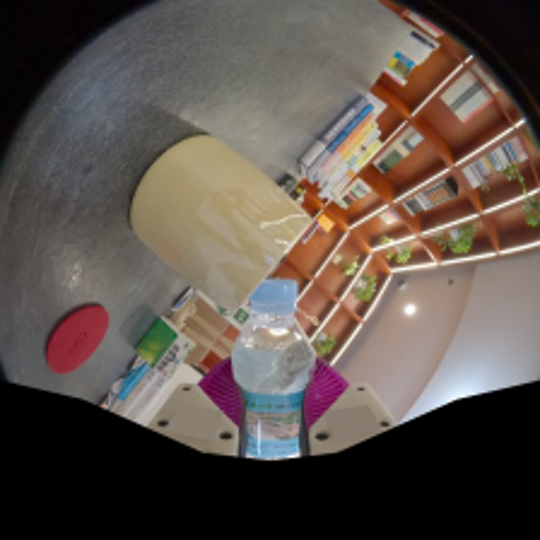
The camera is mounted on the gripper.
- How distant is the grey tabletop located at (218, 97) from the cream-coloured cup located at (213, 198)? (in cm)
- Roughly 6.7 centimetres.
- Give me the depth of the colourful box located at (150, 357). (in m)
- Roughly 0.283 metres.
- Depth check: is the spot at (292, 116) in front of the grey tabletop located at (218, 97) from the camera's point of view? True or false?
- False.
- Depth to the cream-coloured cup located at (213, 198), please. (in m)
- Roughly 0.093 metres.
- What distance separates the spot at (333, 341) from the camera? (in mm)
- Roughly 2300 millimetres.
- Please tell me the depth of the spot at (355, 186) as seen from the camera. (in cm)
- Roughly 190.4 centimetres.
